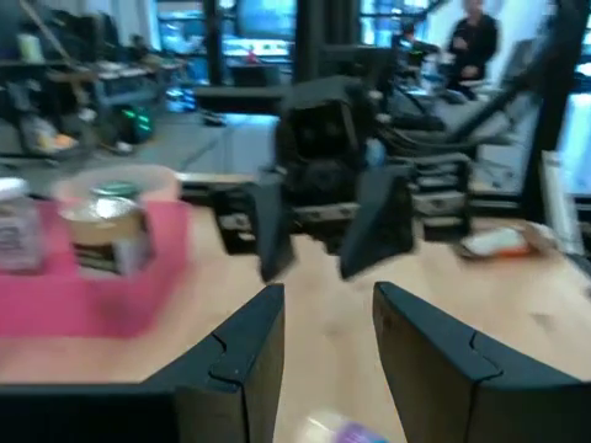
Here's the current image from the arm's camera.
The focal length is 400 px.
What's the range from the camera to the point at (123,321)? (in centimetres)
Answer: 35.6cm.
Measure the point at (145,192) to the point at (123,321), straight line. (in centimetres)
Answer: 30.8cm.
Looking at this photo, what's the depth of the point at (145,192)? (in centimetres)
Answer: 62.0cm.
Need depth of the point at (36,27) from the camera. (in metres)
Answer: 3.674m.
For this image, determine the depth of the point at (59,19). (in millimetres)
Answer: 3957mm.
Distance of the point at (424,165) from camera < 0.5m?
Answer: Yep.
